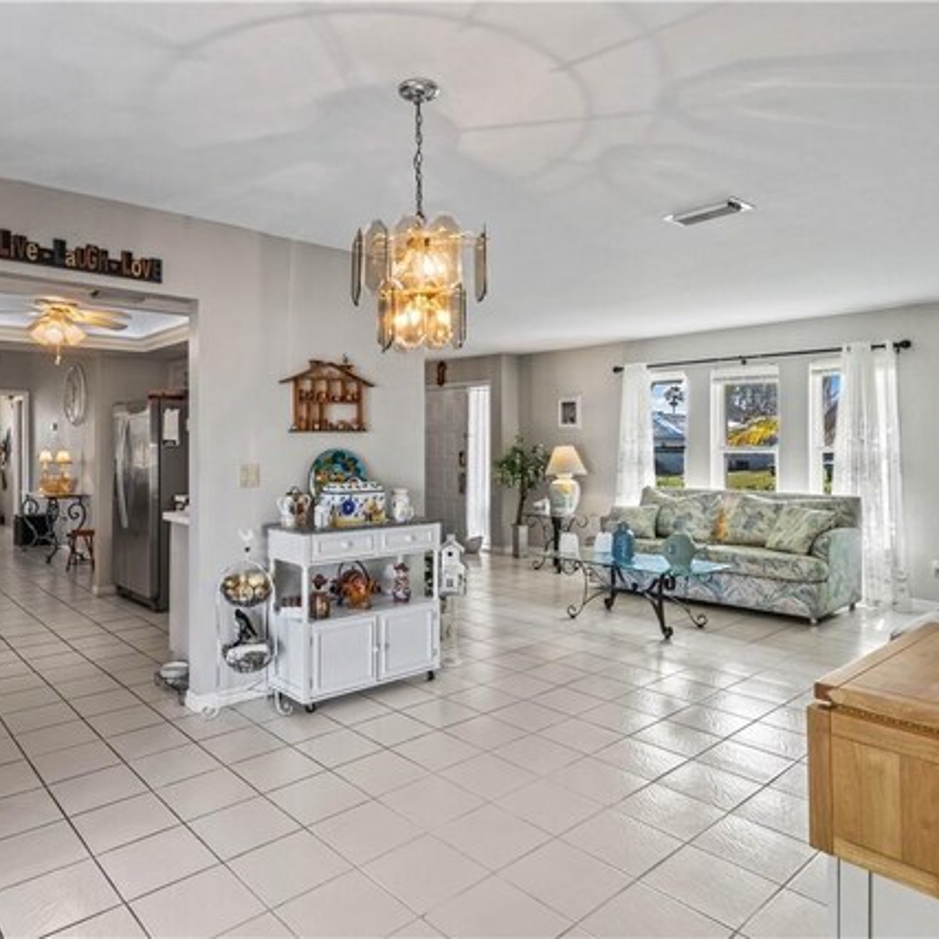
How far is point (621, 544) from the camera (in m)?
5.387
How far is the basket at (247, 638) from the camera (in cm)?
363.1
